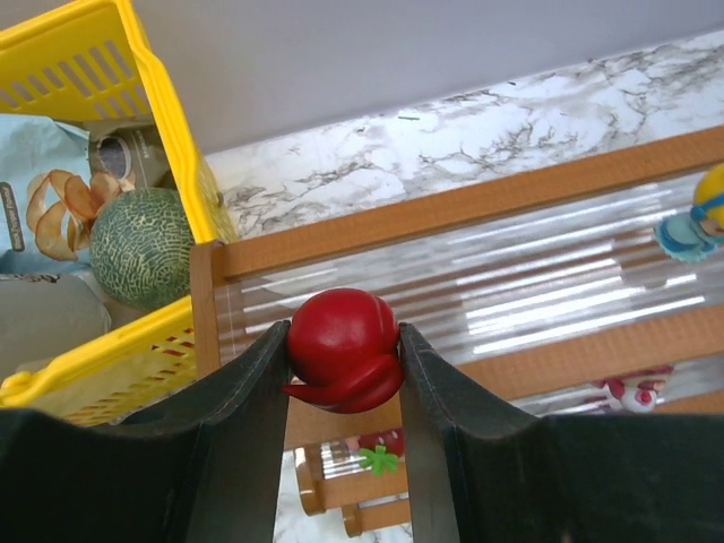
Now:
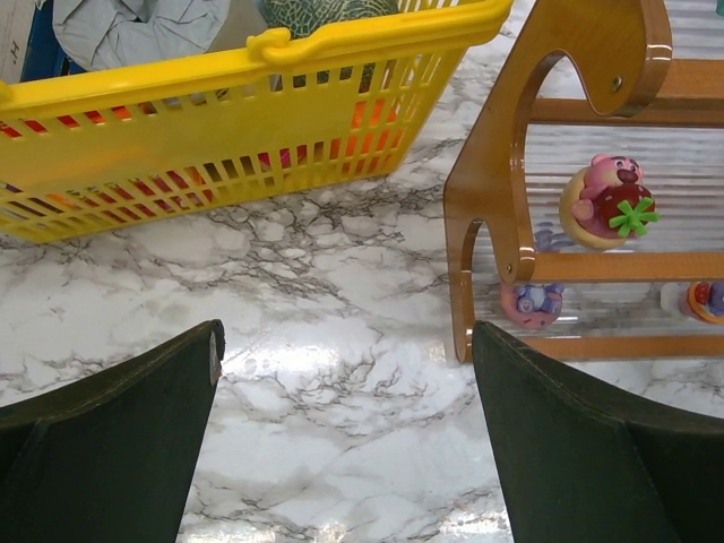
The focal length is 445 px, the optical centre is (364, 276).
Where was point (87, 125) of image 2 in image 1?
out of view
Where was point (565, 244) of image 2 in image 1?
hidden
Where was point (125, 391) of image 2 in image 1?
on the gripper
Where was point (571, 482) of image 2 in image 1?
on the gripper
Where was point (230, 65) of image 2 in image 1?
out of view
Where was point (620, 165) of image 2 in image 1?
hidden
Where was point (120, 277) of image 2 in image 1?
hidden
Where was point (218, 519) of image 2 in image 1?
out of view
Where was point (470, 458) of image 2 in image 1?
out of view
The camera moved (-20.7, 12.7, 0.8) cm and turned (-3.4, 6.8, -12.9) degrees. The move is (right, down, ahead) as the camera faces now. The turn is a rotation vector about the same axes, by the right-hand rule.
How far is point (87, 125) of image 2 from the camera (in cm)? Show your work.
In image 1: out of view, so can't triangulate
Depth by eye: about 27.2 cm
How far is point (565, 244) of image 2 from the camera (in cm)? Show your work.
In image 1: hidden, so can't triangulate
Depth by eye: about 32.1 cm
